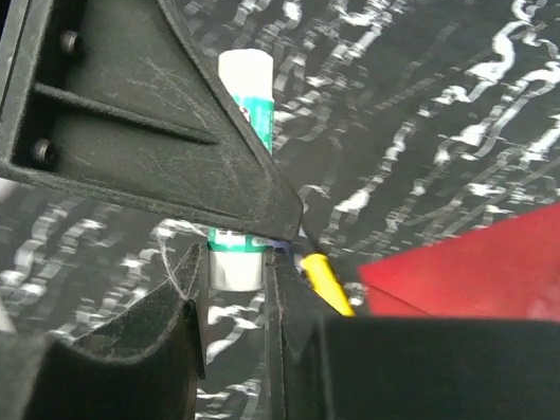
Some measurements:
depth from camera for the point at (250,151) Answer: 130 mm.
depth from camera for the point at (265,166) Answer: 130 mm.
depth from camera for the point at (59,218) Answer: 535 mm.
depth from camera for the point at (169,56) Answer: 126 mm.
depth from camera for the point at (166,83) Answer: 126 mm.
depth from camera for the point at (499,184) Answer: 358 mm.
